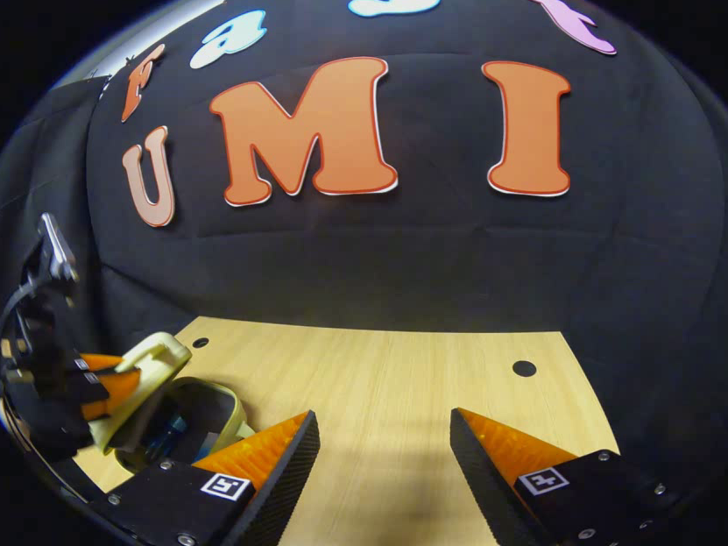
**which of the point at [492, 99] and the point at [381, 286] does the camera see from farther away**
The point at [381, 286].

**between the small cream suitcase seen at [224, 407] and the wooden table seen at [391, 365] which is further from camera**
The wooden table.

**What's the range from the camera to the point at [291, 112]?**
43.4 centimeters.

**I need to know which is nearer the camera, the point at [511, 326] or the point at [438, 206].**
The point at [438, 206].

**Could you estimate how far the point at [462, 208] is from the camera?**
48.2 centimeters.

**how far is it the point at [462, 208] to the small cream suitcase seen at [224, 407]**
61.0 centimeters.

